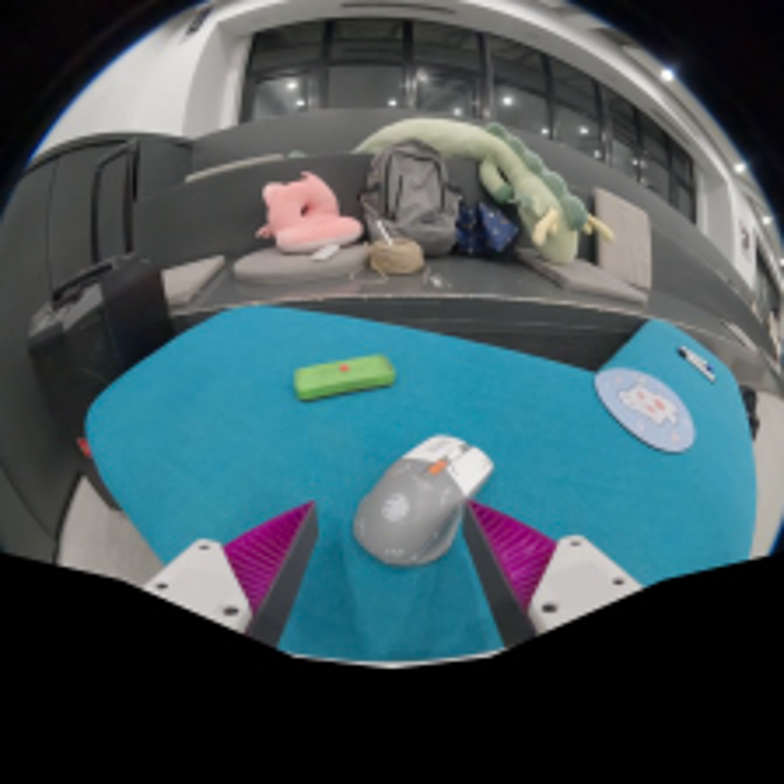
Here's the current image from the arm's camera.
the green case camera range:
34.2 centimetres.
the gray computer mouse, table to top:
4.0 centimetres.
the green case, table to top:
2.1 centimetres.
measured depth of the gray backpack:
84.4 centimetres.
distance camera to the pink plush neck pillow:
91.7 centimetres.
